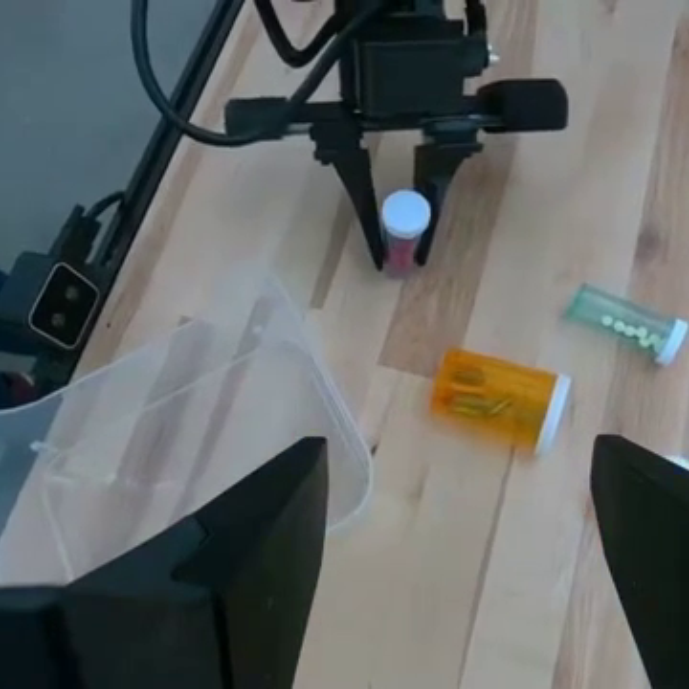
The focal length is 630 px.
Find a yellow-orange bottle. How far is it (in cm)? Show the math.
Position in the image: (504, 399)
Endpoints: (439, 375), (559, 418)
Size in pixels = sqrt((559 - 439)**2 + (418 - 375)**2) = 127 px
Real size ~ 7.0 cm
Depth = focal length * real size / size in pixels = 630 * 7.0 / 127 = 34.7 cm
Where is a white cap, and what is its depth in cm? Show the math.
Position in the image: (406, 207)
Endpoints: (381, 214), (431, 214)
Size in pixels = 431 - 381 = 50 px
Real size ~ 2.7 cm
Depth = focal length * real size / size in pixels = 630 * 2.7 / 50 = 34.0 cm
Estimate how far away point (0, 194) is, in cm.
138.0
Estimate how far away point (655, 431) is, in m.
0.35
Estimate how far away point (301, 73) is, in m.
0.46
